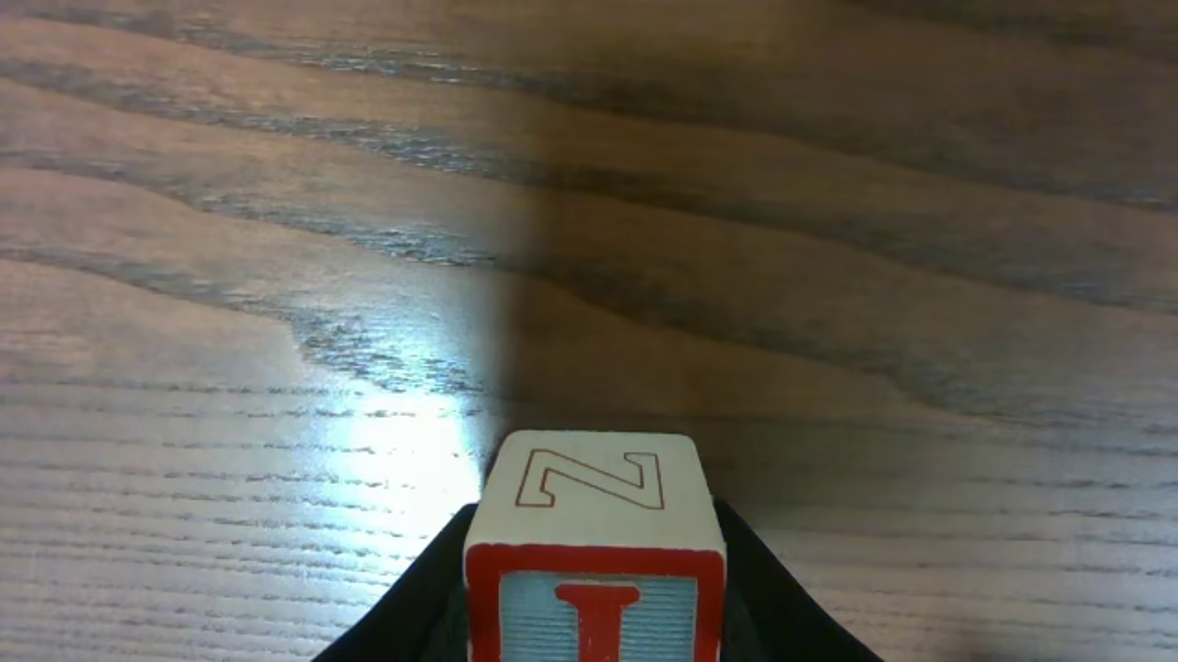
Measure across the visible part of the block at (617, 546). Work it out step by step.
Physical size ≈ 3.0 cm
Endpoints: (464, 546), (722, 546)
Size in the image = 722 − 464 = 258 px
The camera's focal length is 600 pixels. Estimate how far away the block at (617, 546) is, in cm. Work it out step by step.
Depth = focal length × physical size / size in the image = 600 × 3.0 / 258 = 7.0 cm
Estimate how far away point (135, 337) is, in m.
0.094
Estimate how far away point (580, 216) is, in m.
0.085
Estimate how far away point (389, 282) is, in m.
0.089
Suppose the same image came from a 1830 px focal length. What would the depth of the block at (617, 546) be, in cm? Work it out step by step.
Depth = focal length × physical size / size in the image = 1830 × 3.0 / 258 = 21.3 cm
